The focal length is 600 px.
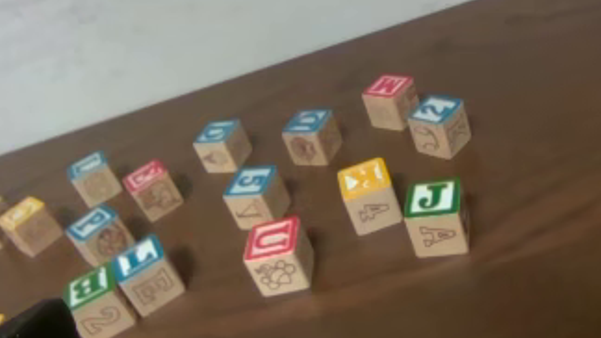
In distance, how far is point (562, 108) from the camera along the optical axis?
0.399 m

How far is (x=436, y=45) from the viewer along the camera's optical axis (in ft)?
1.760

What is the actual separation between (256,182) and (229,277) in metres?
0.062

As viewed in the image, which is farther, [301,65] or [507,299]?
[301,65]

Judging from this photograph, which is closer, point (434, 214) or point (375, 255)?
point (434, 214)

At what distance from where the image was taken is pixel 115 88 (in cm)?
64.1

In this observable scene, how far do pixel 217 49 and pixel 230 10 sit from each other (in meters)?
0.044

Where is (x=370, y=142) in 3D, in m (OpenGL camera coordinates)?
(0.053, 0.020, -0.449)

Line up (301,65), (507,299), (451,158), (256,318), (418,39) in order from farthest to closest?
(301,65) > (418,39) > (451,158) > (256,318) > (507,299)

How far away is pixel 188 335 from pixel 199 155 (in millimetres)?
165

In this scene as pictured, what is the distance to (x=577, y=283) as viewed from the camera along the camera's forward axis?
0.287 meters

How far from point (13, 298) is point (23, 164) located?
0.738 feet

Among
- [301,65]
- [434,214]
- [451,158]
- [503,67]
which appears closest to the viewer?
[434,214]

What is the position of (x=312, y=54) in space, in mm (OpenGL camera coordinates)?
(13, 118, -616)

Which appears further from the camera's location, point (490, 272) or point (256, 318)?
point (256, 318)

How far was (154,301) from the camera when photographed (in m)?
0.384

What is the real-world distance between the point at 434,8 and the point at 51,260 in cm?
41.3

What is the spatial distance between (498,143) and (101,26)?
0.408 meters

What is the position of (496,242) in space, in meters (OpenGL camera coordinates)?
(0.108, -0.041, -0.328)

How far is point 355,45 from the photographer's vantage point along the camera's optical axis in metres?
0.597

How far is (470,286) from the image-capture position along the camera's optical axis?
31.1 centimetres

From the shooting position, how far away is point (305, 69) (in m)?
0.592

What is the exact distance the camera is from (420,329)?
0.302m
